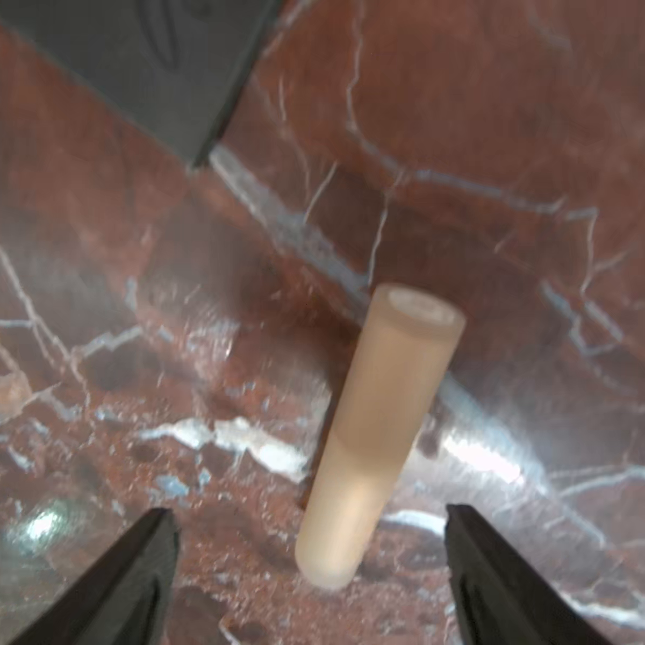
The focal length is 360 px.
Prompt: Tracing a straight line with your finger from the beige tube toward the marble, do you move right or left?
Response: left

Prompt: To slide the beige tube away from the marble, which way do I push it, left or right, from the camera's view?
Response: right

